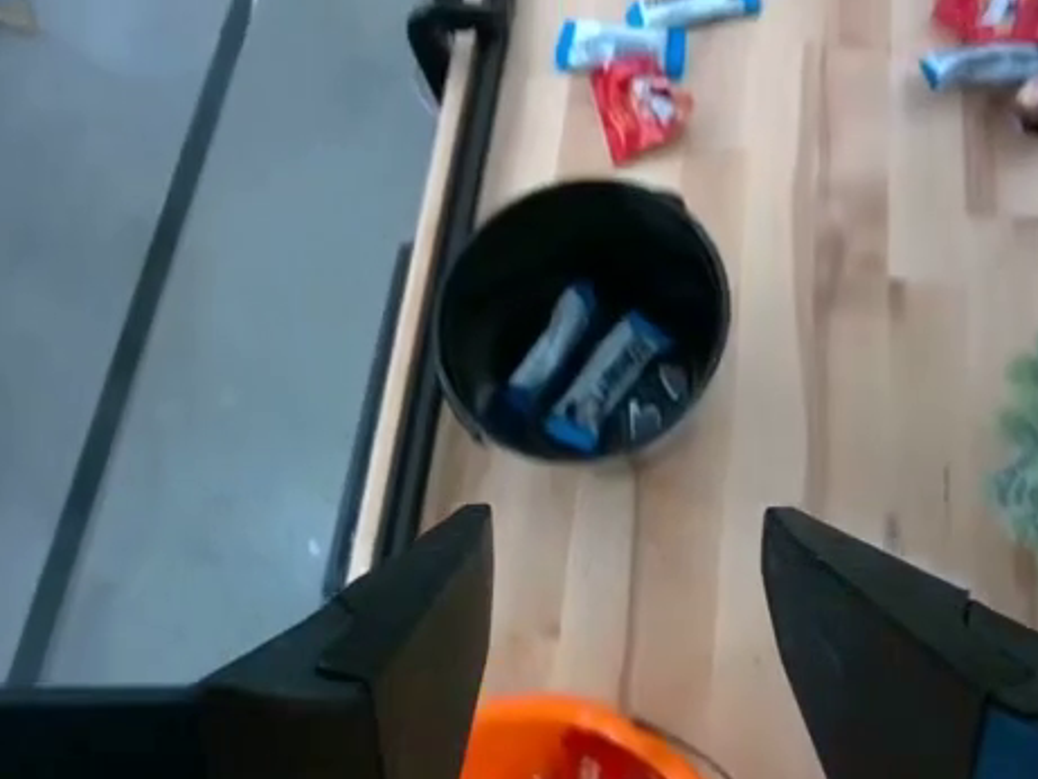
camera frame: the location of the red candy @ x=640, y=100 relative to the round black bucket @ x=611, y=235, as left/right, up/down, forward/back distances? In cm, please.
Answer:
right 2.6 cm / up 11.5 cm / forward 9.2 cm
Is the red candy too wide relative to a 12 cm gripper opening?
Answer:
no
